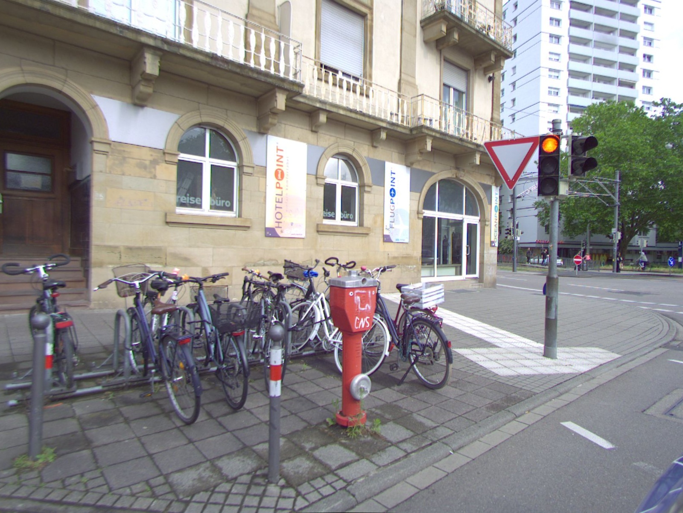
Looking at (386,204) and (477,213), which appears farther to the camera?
(477,213)

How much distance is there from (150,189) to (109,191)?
0.69m

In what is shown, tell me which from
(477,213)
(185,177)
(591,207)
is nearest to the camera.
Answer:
(185,177)

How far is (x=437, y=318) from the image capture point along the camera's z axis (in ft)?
27.3

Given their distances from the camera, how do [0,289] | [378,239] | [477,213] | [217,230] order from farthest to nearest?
[477,213]
[378,239]
[217,230]
[0,289]

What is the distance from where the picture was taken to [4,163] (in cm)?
874

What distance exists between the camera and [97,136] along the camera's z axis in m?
7.30

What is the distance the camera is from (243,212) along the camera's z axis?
9197 mm

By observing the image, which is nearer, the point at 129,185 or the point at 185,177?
the point at 129,185

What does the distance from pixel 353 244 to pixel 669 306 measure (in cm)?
932

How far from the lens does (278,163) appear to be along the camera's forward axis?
9736mm

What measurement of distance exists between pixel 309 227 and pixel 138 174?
3956 mm

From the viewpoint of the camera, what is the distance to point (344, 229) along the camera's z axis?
10954mm

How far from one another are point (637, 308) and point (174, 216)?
1158 centimetres

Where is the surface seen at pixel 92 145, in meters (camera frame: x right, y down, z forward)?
(-4.26, -1.82, 7.29)

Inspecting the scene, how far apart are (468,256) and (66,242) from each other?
1286 cm

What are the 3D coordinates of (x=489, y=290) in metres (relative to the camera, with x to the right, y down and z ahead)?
(5.03, 1.09, 14.35)

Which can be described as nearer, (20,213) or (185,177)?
(20,213)

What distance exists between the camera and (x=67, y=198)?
945cm

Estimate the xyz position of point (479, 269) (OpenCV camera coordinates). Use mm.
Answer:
(5148, 479, 15737)

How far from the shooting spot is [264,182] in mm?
9480

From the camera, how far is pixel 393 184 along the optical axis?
40.2ft

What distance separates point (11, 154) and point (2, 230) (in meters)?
1.54
